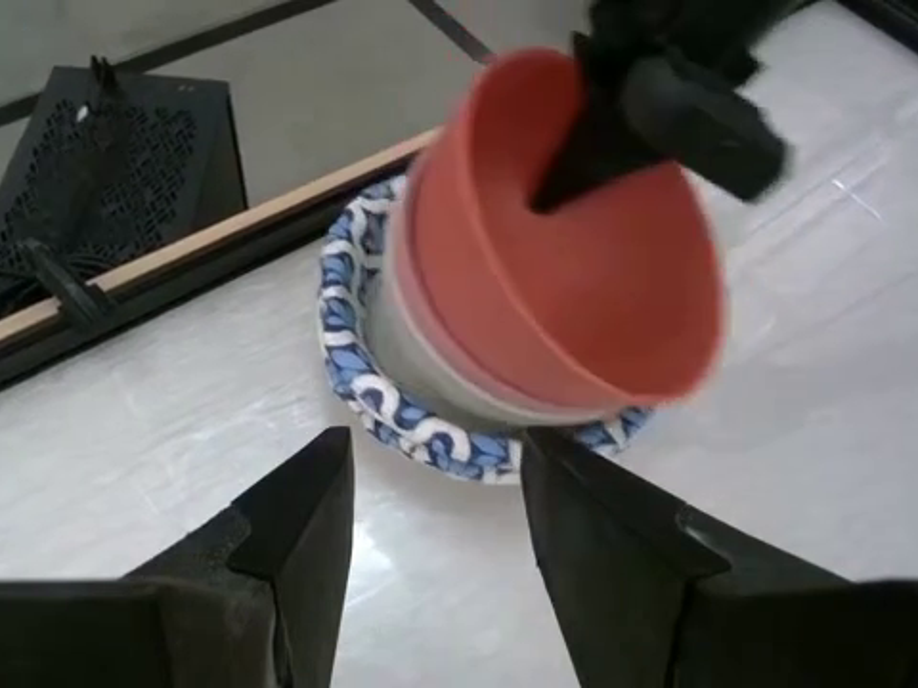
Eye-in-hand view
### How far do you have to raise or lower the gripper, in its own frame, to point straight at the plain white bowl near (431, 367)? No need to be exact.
The gripper's vertical error to the plain white bowl near (431, 367), expressed in its own frame, is 5 cm down.

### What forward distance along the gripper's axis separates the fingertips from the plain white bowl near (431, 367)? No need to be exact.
The plain white bowl near (431, 367) is 16 cm ahead.

